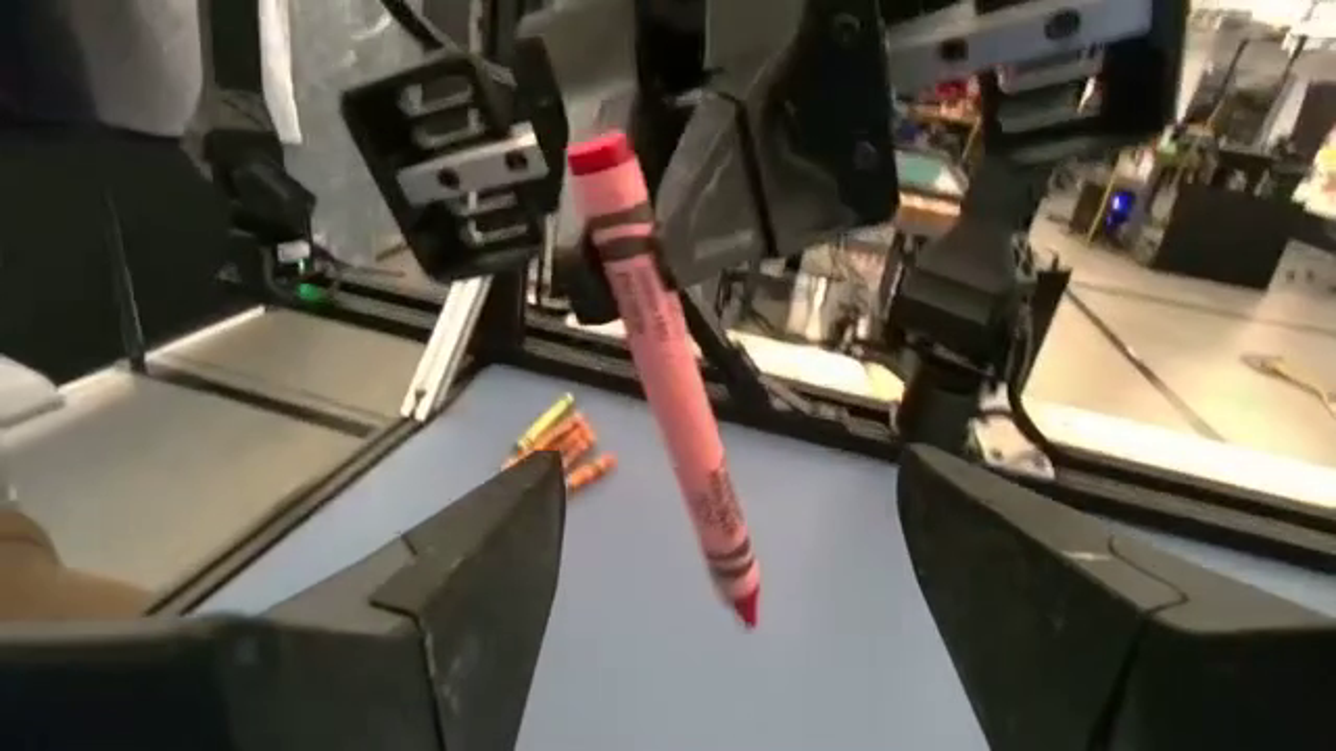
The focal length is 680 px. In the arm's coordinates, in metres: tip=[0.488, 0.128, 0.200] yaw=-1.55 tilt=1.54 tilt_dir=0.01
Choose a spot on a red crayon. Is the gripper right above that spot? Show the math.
Red crayon: pixel (666, 376)
Where the gripper would land: below the image
Offset right in the image ≈ -0.012 m
Offset up in the image ≈ 0.002 m
Image right, in the arm's axes = (cos(yaw), sin(yaw)) = (cos(-1.55), sin(-1.55)) = (0.021, -1.000)
Image up, in the arm's axes = (-sin(yaw), cos(yaw)) = (1.000, 0.021)
Move = offset right * image right + offset up * image up = -0.012 * (0.021, -1.000) + 0.002 * (1.000, 0.021) = (0.002, 0.012) m
Goal = tip + move = (0.488, 0.128) + (0.002, 0.012) = (0.490, 0.140) m
Distance to move = sqrt(0.002^2 + 0.012^2) = 0.012 m
Lined up (within 0.02 m)? 0.012 < 0.02, so yes
